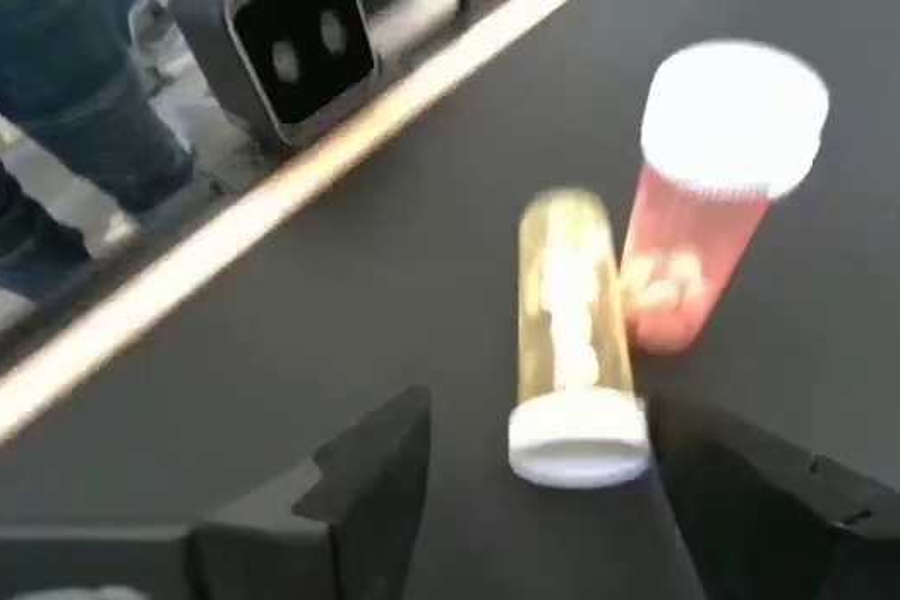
What lateral offset do the fingertips have to make up to be aligned with the upright pink bottle at pixel (710, 189)?
2.7 centimeters to the right
From what the wrist cam shows, up or down to be dead-on the yellow medicine bottle at pixel (573, 335)?
Up
how much to nudge the hand left or right for the yellow medicine bottle at pixel (573, 335)
0.7 centimeters to the right
